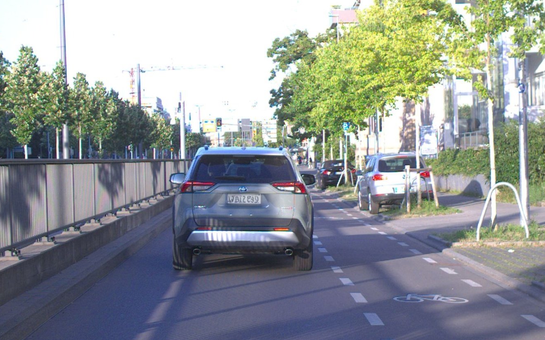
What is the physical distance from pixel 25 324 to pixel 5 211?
7.08 ft

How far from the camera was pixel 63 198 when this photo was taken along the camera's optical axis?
17131 millimetres

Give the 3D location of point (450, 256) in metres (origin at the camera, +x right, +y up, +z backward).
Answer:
(2.78, -1.34, -21.92)

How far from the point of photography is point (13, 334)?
35.4ft

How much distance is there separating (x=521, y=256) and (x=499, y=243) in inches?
93.6

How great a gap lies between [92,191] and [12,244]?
626 cm

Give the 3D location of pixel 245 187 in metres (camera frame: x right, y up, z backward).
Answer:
(-0.34, -0.21, -17.37)

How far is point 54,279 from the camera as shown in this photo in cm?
1508

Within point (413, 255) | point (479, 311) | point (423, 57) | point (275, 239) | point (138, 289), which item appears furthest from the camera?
point (423, 57)

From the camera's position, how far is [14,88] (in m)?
49.6

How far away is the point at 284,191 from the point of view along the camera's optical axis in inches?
684

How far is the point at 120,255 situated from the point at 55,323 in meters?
6.45

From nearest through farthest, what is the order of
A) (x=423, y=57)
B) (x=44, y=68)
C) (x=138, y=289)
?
(x=138, y=289), (x=423, y=57), (x=44, y=68)

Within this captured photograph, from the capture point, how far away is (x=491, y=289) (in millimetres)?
16395

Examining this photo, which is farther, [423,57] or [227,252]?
[423,57]

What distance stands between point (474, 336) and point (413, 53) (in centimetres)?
2333

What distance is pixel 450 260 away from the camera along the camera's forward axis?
2112 cm

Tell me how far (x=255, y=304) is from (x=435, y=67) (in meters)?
21.3

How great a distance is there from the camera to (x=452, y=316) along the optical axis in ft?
44.4

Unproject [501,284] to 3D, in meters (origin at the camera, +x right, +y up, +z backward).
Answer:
(2.77, -1.38, -17.01)

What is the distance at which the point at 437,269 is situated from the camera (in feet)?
63.1

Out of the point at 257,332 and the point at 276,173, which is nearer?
the point at 257,332

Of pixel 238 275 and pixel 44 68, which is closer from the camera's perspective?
pixel 238 275
